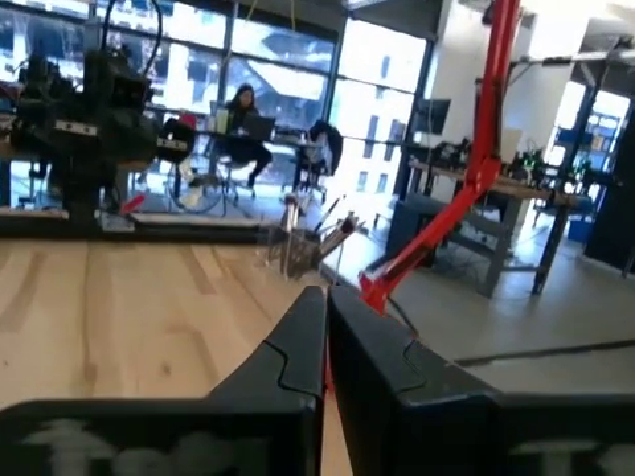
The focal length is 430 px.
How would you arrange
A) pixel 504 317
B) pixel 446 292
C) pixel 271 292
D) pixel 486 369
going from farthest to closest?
pixel 446 292
pixel 504 317
pixel 486 369
pixel 271 292

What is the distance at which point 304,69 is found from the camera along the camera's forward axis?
4985 mm

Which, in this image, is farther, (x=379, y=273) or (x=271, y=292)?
(x=271, y=292)

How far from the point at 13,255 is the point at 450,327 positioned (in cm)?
249.2

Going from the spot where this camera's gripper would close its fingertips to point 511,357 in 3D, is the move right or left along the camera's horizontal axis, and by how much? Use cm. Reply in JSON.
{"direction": "right", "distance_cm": 105.3}

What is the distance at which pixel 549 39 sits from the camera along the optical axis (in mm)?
4559

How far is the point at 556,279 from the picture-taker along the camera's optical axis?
13.373ft

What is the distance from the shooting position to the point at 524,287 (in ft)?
12.126

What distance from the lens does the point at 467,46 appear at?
5.437 metres

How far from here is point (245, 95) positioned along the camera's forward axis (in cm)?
444.9

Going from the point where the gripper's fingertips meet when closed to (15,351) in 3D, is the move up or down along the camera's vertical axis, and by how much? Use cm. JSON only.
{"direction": "down", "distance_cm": 8.8}

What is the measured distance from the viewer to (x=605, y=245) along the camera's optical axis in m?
4.606

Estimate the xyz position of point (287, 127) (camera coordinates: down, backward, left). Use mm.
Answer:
(-1280, -4959, 350)

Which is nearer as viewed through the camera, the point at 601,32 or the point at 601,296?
the point at 601,296

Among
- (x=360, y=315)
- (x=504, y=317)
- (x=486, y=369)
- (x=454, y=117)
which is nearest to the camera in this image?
(x=360, y=315)

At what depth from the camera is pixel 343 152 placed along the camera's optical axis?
17.504ft

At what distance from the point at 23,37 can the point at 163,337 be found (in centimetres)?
466.3

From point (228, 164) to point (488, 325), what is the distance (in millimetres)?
2820

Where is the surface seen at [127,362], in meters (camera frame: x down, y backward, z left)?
(0.119, -0.399, 0.181)

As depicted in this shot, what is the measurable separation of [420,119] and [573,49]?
1857mm

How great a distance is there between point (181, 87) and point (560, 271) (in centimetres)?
430.6

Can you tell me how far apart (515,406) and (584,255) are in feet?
18.294

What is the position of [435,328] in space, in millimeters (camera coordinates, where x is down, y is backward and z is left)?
(540, -2617, -703)

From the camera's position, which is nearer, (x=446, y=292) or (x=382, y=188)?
(x=446, y=292)

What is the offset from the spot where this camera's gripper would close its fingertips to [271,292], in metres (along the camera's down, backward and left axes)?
(0.062, -0.511, 0.071)

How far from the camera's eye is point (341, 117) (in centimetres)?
526.7

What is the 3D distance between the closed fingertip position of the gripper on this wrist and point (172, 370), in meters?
0.343
